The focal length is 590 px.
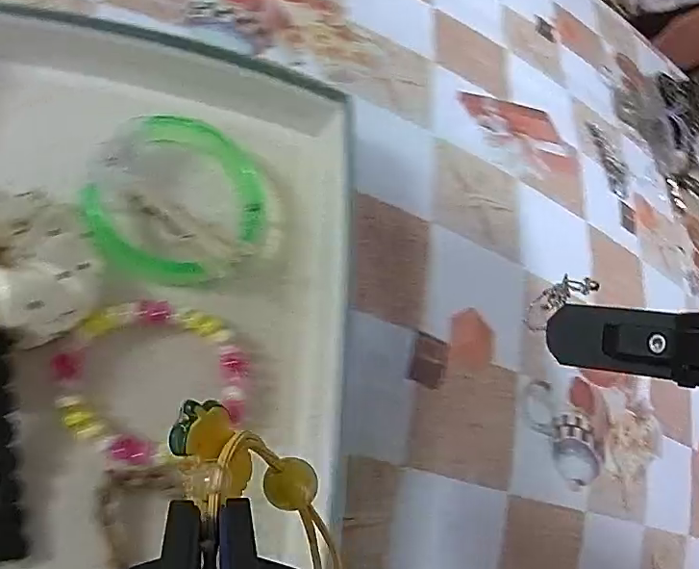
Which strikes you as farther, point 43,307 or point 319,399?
point 319,399

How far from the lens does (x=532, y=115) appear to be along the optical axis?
1.347ft

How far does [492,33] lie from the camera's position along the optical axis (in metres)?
0.430

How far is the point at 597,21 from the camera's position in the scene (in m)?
0.545

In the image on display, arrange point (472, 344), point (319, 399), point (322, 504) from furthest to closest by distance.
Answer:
point (472, 344), point (319, 399), point (322, 504)

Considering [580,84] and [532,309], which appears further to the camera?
[580,84]

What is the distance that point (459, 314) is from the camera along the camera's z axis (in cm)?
30.6

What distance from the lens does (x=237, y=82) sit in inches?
10.44

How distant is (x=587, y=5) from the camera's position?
54.8cm

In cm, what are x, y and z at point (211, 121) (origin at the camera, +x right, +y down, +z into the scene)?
(-6.3, -7.9, 27.2)

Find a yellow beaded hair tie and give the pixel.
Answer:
(291, 485)

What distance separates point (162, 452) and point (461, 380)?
15.4 cm

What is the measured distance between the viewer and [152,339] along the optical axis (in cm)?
21.7

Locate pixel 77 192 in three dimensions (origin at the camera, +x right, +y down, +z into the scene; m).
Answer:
(-0.110, -0.041, 0.226)

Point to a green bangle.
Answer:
[177,208]

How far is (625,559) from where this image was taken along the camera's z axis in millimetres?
317

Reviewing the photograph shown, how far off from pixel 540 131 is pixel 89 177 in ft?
1.035

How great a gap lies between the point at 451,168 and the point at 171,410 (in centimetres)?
21.7

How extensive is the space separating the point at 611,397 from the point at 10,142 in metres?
0.362
